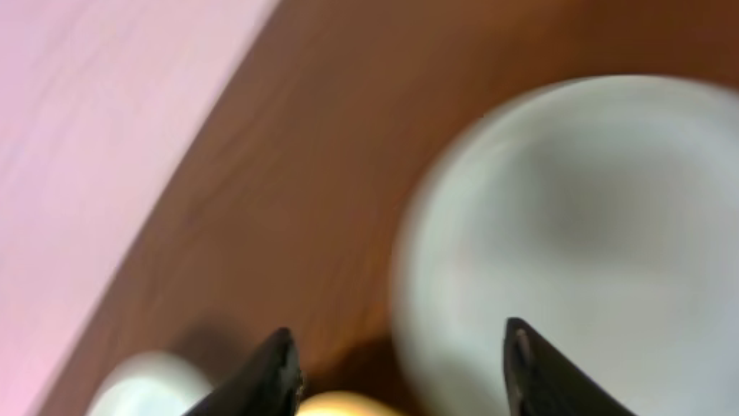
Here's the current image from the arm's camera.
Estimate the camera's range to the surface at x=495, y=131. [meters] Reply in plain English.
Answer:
The distance from the camera to the surface at x=495, y=131 comes out to 0.279 m.
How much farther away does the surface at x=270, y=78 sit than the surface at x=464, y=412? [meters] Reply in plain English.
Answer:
The surface at x=270, y=78 is more remote from the camera than the surface at x=464, y=412 by 0.230 m.
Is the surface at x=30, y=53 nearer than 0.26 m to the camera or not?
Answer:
No
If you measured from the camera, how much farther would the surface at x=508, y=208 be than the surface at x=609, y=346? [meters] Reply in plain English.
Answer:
The front-to-back separation from the surface at x=609, y=346 back to the surface at x=508, y=208 is 0.051 m.
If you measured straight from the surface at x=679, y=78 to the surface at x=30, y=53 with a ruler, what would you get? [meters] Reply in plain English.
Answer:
Measured in 3D, the distance from the surface at x=679, y=78 to the surface at x=30, y=53 is 0.498 m.
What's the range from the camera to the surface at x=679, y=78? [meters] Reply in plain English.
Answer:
From the lens, the surface at x=679, y=78 is about 0.219 m away.
